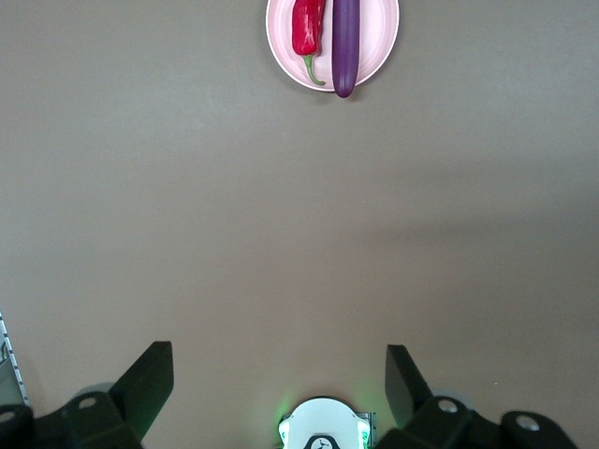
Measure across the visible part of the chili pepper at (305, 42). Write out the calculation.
Actual size ≈ 4.1 cm
Edge pixels: (292, 42), (319, 42)
Apparent size = 319 - 292 = 27 px
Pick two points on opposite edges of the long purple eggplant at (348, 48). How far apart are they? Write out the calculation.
Actual size ≈ 3.8 cm
Edge pixels: (333, 48), (359, 49)
Apparent size = sqrt((359 - 333)^2 + (49 - 48)^2) = 26 px
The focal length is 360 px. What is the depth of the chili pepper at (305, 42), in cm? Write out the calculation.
Depth = focal length * actual size / apparent size = 360 * 4.1 / 27 = 54.7 cm
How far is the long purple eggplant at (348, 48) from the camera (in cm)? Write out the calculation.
Depth = focal length * actual size / apparent size = 360 * 3.8 / 26 = 52.6 cm
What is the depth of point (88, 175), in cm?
65.2
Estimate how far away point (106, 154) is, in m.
0.640
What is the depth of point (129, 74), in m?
0.602
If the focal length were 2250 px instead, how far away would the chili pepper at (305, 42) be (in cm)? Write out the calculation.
Depth = focal length * actual size / apparent size = 2250 * 4.1 / 27 = 341.7 cm
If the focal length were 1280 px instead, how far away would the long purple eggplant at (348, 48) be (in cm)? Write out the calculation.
Depth = focal length * actual size / apparent size = 1280 * 3.8 / 26 = 187.1 cm
